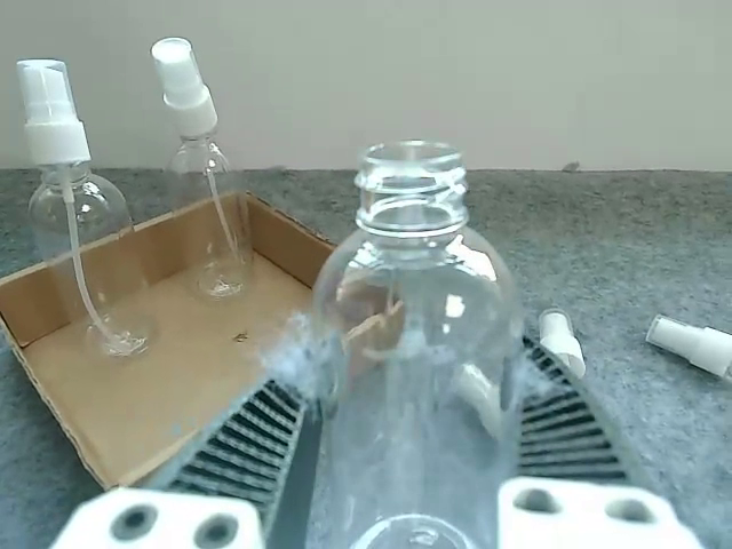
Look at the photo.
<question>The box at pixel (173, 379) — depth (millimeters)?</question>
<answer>268mm.</answer>
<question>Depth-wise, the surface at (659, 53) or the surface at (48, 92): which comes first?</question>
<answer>The surface at (48, 92).</answer>
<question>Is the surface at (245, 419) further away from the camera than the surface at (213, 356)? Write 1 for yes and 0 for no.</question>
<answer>0</answer>
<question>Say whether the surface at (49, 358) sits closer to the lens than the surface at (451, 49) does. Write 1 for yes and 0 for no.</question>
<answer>1</answer>
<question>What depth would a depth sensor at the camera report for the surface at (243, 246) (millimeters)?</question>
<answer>307mm.</answer>
